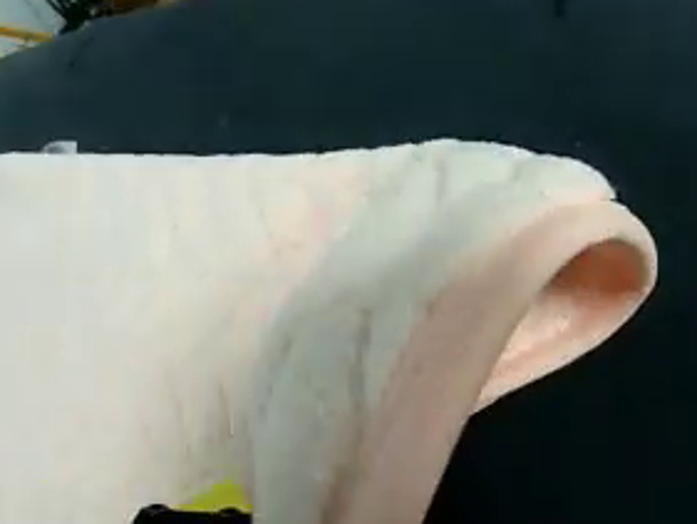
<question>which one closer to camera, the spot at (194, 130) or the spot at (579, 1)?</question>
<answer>The spot at (579, 1) is nearer the lens.</answer>
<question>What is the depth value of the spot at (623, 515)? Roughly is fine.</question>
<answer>Close to 0.10 meters.</answer>
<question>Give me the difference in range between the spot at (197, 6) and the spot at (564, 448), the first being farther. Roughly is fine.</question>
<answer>0.13 meters behind.</answer>
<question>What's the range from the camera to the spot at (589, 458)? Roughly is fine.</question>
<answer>It's roughly 0.11 meters from the lens.</answer>
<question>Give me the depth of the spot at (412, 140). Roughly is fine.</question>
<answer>Looks like 0.16 meters.</answer>
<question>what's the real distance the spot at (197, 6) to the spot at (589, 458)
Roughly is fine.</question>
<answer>Roughly 0.26 meters in a straight line.</answer>
